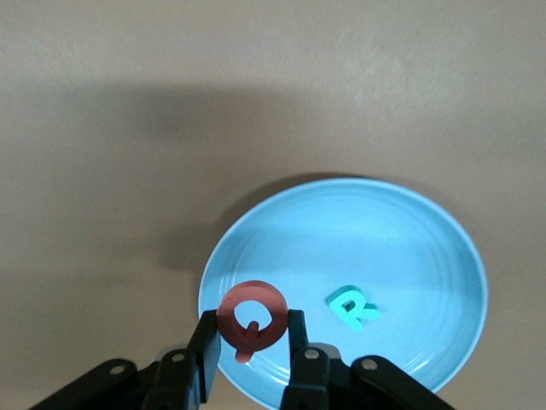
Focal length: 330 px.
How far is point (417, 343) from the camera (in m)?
0.25
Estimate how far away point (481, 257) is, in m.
0.23
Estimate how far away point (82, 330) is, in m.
0.27
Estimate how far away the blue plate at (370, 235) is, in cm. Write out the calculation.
Actual size ~ 17.6 cm
Edges: (231, 227), (485, 312)
Size in the image = sqrt((485 - 231)**2 + (312 - 227)**2) = 268 px
Distance = focal length * actual size / size in the image = 330 * 17.6 / 268 = 21.7 cm
